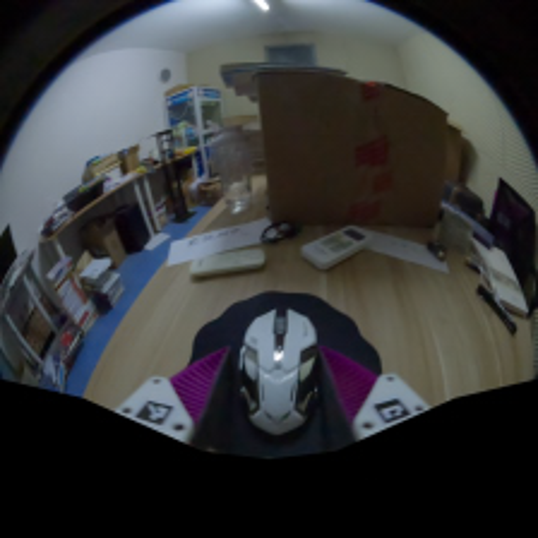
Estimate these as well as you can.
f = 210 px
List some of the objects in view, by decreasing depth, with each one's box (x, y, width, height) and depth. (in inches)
- cardboard box: [118, 144, 21, 31]; 65.0 in
- cardboard box: [79, 219, 48, 50]; 56.5 in
- clear plastic bottle: [209, 127, 43, 87]; 16.9 in
- white paper sheet: [168, 219, 103, 48]; 16.3 in
- white paper sheet: [365, 231, 84, 43]; 12.9 in
- white remote control: [190, 250, 74, 26]; 12.8 in
- white remote control: [300, 226, 70, 43]; 12.6 in
- cardboard box: [257, 72, 192, 154]; 12.4 in

